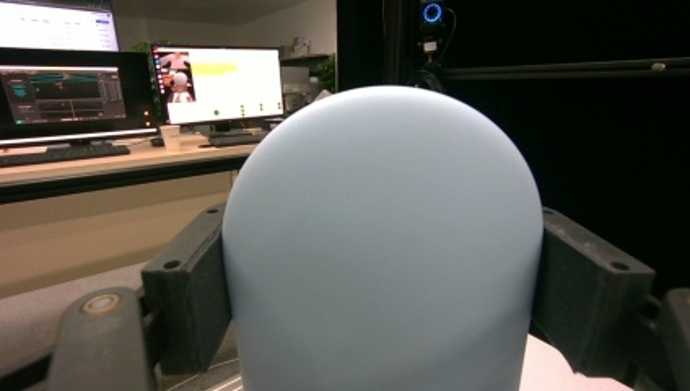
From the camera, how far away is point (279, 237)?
0.08 meters

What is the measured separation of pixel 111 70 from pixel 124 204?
1.997 ft

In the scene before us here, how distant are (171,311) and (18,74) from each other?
5.979ft

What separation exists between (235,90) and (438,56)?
3.494 feet

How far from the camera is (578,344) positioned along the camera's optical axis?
2.88 inches

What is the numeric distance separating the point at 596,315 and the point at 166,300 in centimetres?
8.5

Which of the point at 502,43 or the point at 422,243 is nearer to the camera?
the point at 422,243

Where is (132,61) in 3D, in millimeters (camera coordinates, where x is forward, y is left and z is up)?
(1540, 934, 594)

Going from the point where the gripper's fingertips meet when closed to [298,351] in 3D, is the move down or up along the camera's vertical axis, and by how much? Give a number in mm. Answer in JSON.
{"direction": "down", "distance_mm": 27}

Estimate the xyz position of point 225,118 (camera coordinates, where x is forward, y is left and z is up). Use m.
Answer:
(1.810, 0.614, 0.401)

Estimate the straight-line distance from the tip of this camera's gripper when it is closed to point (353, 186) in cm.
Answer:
4.1

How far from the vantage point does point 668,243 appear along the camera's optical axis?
85.7cm

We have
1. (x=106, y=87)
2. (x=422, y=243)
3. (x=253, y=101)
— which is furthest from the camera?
(x=253, y=101)

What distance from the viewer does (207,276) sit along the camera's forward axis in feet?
0.25

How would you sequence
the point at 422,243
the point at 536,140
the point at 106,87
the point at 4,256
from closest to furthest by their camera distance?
the point at 422,243, the point at 536,140, the point at 4,256, the point at 106,87

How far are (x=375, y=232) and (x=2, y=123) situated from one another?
187.2 centimetres

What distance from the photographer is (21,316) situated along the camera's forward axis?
1.65 meters

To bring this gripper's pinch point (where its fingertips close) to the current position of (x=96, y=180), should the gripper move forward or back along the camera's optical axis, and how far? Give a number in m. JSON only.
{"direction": "forward", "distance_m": 0.721}

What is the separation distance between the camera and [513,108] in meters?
1.08

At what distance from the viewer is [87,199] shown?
1.28 metres

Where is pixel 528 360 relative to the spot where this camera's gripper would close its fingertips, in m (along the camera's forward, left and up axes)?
(0.341, -0.227, -0.206)

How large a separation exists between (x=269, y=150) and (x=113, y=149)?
1.65 metres

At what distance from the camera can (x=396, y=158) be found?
0.246 ft

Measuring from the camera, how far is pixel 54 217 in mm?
1241

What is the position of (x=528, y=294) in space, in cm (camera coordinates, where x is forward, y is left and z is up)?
(8.2, -4.3, -2.3)

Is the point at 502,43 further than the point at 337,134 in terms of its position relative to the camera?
Yes

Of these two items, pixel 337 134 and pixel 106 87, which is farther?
pixel 106 87
